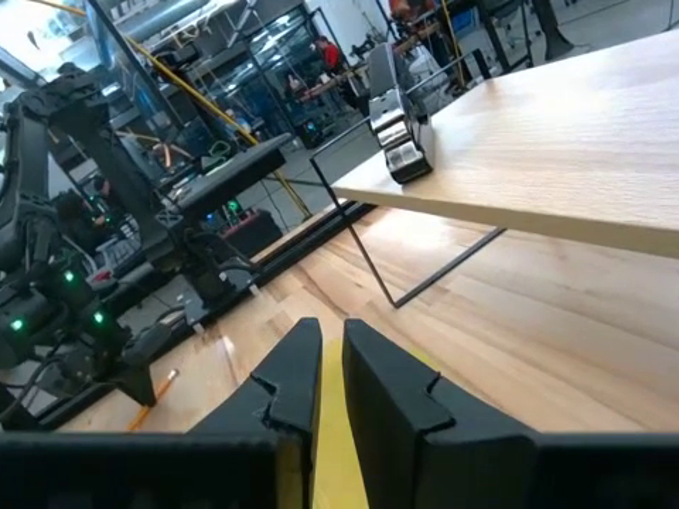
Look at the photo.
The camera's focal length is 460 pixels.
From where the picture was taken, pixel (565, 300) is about 0.378 metres away.
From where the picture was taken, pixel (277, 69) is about 4.550 metres away.
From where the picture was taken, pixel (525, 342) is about 0.356 metres away.
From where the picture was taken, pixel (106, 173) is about 0.622 metres away.
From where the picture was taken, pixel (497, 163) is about 0.275 metres away.
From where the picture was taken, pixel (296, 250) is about 0.758 metres away.
